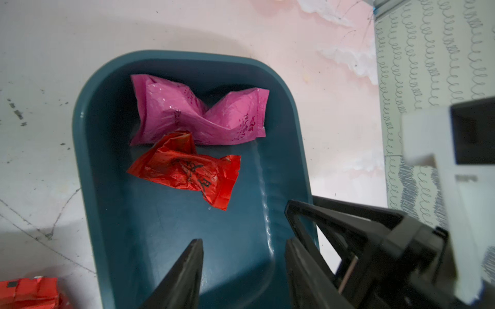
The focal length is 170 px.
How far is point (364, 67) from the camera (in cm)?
34.8
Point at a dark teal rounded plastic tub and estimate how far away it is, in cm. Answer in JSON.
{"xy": [80, 149], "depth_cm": 9.5}
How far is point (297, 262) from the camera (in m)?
0.08
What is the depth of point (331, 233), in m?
0.14
